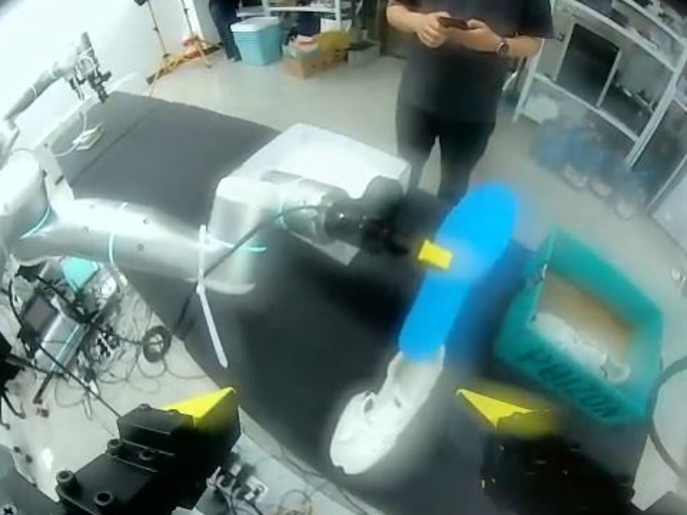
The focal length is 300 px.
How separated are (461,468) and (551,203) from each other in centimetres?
204.5

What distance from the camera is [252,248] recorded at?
429 mm

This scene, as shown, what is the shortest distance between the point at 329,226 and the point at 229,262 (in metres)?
0.156

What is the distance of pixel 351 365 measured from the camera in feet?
1.875

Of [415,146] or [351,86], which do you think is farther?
[351,86]

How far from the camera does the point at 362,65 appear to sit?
298.0cm

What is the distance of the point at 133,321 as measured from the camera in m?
1.455

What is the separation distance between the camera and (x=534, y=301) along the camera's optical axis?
0.461 metres

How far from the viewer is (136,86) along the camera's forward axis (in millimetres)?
3323

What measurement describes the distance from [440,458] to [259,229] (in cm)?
52.1

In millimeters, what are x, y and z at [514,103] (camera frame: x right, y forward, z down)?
(1766, 2510, -1667)

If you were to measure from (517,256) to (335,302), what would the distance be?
477 millimetres

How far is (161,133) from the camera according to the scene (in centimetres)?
109.8

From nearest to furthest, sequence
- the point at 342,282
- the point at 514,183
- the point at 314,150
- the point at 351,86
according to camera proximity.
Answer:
1. the point at 342,282
2. the point at 314,150
3. the point at 514,183
4. the point at 351,86

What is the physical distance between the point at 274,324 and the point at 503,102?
3189 millimetres

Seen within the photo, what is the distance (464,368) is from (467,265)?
30.6 centimetres

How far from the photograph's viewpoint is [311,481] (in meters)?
0.952

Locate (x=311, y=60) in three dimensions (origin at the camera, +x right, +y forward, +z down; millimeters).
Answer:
(-346, 2701, -2095)

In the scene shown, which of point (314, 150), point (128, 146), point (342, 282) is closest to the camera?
point (342, 282)

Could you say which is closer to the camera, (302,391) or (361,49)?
(302,391)

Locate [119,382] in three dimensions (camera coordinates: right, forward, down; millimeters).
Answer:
(-1281, 1254, 670)

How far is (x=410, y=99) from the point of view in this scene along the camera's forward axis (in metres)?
0.958

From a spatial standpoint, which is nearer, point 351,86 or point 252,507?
point 252,507
